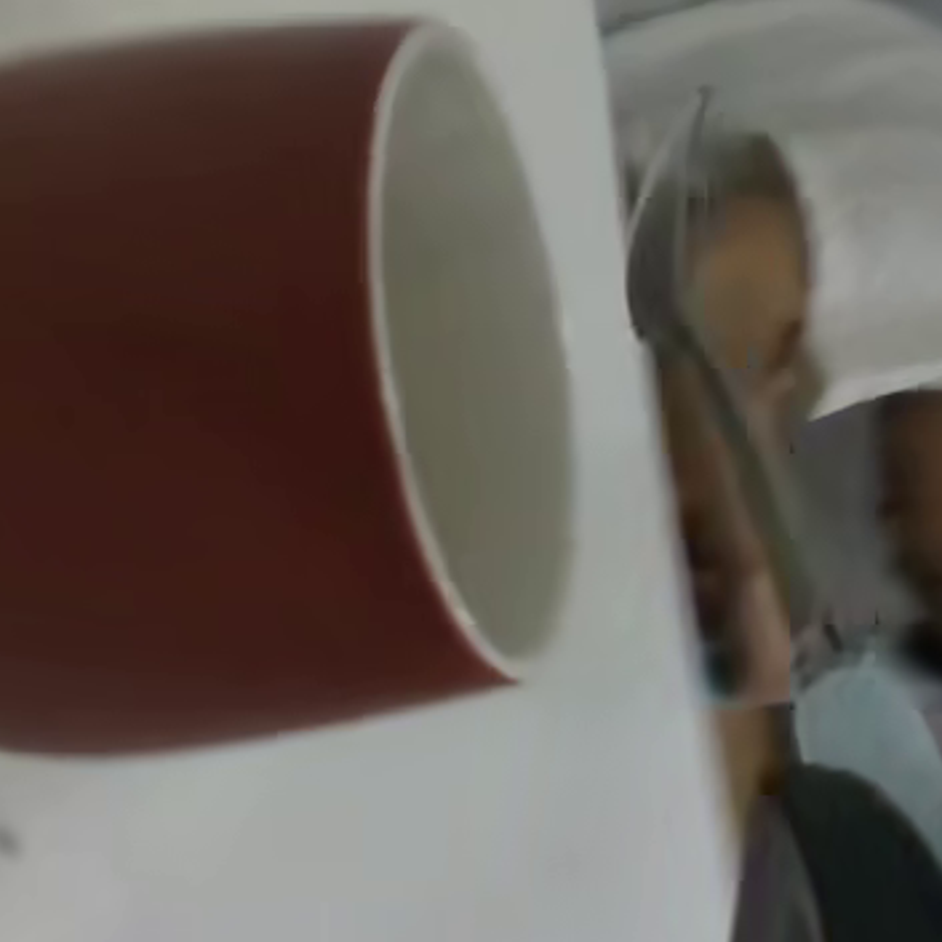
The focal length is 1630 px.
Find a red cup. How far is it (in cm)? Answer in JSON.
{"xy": [145, 388], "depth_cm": 17.1}
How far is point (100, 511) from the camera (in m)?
0.176
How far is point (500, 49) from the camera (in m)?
0.530
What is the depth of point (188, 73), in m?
0.186
